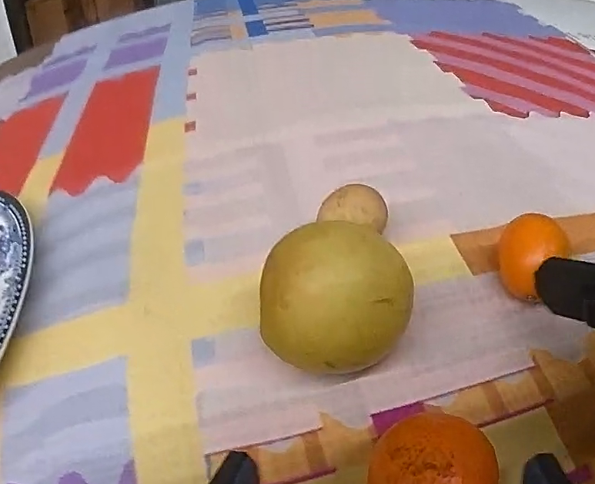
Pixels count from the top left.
<question>Estimate how far from the lens the surface at (545, 146) is.</question>
<answer>Depth: 26 cm.</answer>
<question>Between the surface at (554, 415) and the surface at (201, 8), how much farther out is the latter?</question>
<answer>40 cm farther.</answer>
<question>Determine the distance from the surface at (201, 8) to the surface at (554, 415).</question>
<answer>Somewhere around 57 cm.</answer>
<question>Determine the distance from the surface at (182, 341) to the surface at (152, 394).</question>
<answer>The distance is about 2 cm.</answer>
